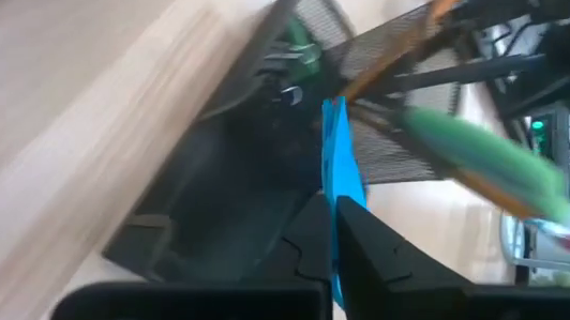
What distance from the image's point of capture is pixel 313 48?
0.799ft

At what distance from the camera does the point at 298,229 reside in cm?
7.9

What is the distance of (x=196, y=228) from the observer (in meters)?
0.188

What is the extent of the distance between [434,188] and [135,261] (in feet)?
1.145

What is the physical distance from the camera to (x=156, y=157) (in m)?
0.183

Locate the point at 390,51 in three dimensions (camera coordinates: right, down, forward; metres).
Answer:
(0.071, -0.073, 0.230)

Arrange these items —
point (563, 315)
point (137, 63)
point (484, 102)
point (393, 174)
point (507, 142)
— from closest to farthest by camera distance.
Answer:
point (563, 315), point (507, 142), point (137, 63), point (393, 174), point (484, 102)

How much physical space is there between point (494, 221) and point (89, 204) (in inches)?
23.12

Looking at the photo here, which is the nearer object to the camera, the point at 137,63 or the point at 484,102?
the point at 137,63

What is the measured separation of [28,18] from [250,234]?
15.2 cm

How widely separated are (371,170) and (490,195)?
7.5 cm

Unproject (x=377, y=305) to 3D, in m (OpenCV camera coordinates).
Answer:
(0.017, 0.026, 0.062)

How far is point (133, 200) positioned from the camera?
0.173 m

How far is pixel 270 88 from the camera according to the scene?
0.218 meters

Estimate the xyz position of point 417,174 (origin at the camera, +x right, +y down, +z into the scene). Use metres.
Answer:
(0.075, 0.009, 0.195)

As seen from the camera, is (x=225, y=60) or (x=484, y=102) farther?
(x=484, y=102)

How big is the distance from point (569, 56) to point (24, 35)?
0.365 m

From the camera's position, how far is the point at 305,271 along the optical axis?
0.200 feet

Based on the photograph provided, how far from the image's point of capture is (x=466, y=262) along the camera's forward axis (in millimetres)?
450

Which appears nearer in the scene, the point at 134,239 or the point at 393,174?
the point at 134,239

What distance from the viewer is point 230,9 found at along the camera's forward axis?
9.09 inches

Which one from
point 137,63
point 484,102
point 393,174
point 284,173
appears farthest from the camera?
point 484,102

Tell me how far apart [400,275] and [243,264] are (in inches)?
6.26
